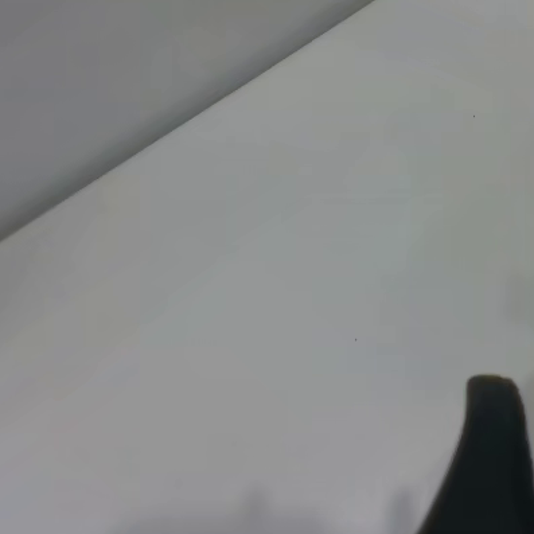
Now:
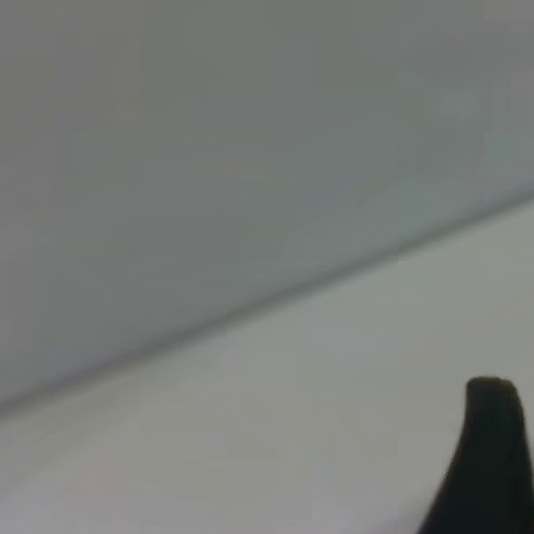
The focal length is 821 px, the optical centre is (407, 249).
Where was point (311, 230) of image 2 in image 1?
out of view
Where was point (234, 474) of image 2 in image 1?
[223, 397]
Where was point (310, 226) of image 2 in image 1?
out of view
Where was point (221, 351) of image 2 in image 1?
[146, 204]
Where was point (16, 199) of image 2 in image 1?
out of view
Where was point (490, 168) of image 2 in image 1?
out of view
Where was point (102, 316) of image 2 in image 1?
out of view
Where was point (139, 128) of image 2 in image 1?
out of view
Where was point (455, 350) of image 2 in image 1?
[512, 139]
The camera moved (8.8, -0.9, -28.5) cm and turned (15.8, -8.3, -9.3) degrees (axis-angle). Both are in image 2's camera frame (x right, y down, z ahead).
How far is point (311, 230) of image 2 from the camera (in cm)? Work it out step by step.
In image 1: out of view, so can't triangulate
Depth ≈ 75.9 cm
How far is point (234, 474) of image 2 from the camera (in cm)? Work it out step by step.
In image 1: (223, 397)
Lens distortion: small
Corrected for the turn = (223, 397) rotated by (-15.8, 8.3, 9.3) degrees = (293, 616)
Shift in y = 616 − 474 = 142 px
Pixels from centre = 616 − 249 = 367 px
Depth = (focal length × move down − pixels from centre × move ahead) ÷ shift = (821 × (-0.9) − 367 × (-28.5)) ÷ 142 = (-738.9 − (-10459.5)) ÷ 142 = 9720.6 ÷ 142 = 68.5 cm
